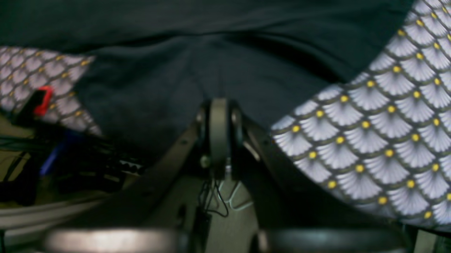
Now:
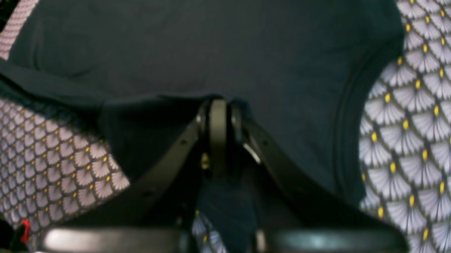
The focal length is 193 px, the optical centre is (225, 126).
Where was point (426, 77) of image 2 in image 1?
out of view
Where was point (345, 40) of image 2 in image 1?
out of view
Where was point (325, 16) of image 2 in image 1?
out of view
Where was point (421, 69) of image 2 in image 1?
out of view
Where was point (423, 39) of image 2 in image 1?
out of view
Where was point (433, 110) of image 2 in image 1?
out of view
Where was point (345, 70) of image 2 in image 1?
out of view
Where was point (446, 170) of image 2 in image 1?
out of view
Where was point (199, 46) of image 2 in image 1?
out of view
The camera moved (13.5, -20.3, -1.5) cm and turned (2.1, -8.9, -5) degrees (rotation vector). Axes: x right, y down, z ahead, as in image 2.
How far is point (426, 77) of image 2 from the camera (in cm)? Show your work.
Same point in image 1: out of view, so can't triangulate
Estimated depth: about 18.0 cm
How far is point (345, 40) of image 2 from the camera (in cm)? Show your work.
Same point in image 1: out of view, so can't triangulate
Estimated depth: about 20.7 cm
